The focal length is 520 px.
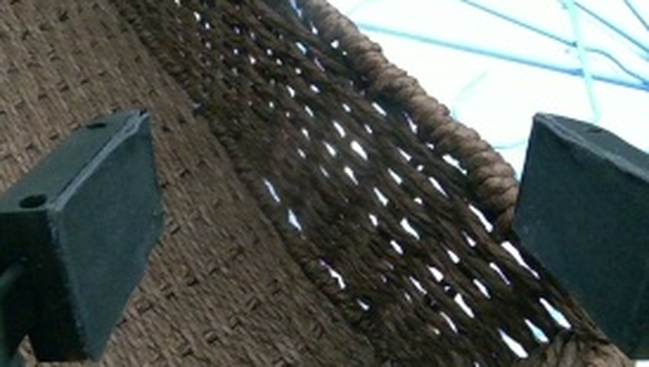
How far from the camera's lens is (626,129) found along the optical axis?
0.343 m

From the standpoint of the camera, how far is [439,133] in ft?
0.447

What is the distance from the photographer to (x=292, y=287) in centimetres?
22.7

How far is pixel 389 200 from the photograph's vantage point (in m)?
0.169

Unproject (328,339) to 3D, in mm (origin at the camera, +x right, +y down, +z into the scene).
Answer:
(1, 66, 216)

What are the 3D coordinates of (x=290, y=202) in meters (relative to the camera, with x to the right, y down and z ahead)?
(-0.016, 0.009, 0.231)

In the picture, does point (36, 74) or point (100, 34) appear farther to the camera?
point (100, 34)

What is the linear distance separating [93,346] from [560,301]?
0.105 meters

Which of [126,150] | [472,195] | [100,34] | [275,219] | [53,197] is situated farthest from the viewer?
[100,34]

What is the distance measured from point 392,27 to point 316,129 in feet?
0.637

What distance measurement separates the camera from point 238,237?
0.771ft

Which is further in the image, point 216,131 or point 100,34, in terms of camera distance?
point 100,34

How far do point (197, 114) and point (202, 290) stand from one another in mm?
99

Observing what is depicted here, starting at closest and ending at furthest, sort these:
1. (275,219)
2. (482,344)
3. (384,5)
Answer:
(482,344)
(275,219)
(384,5)

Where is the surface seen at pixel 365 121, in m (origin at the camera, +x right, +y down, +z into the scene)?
(0.013, -0.019, 0.161)

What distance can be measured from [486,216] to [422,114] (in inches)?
1.25

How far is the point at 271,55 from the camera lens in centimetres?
18.9

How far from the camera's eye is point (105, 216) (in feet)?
0.279

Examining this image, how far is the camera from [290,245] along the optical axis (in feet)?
0.775

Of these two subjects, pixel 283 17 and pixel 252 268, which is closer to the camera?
pixel 283 17

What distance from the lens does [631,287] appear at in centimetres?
8.0

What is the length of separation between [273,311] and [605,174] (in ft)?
0.523
